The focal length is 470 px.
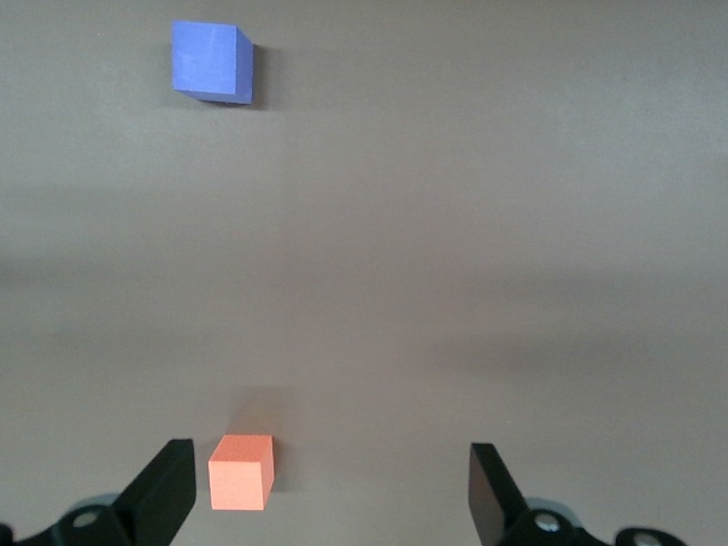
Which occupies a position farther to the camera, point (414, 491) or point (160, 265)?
point (414, 491)

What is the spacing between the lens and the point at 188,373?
1.841 feet

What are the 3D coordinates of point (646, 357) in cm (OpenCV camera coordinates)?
(33.7, 10.1, 54.8)

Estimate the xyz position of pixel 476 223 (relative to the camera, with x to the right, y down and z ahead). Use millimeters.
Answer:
(125, -55, 519)

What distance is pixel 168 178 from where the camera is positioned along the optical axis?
515 mm

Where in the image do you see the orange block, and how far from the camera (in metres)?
(241, 473), 0.524 metres

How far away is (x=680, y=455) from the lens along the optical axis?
1.881 feet

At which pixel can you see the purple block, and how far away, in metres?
[211,60], 0.435 metres

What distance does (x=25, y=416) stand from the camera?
0.576 metres

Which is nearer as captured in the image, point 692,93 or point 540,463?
point 692,93

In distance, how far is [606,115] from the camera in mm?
494

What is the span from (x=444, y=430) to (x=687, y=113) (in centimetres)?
44.6

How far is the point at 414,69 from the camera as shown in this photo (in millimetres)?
488

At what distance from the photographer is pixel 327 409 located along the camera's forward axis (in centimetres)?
56.8

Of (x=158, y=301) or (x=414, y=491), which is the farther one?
(x=414, y=491)

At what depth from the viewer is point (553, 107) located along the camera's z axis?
493 millimetres

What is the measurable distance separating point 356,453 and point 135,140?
1.465 ft

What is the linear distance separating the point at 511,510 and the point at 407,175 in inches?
16.93

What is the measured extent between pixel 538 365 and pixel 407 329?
0.163 metres
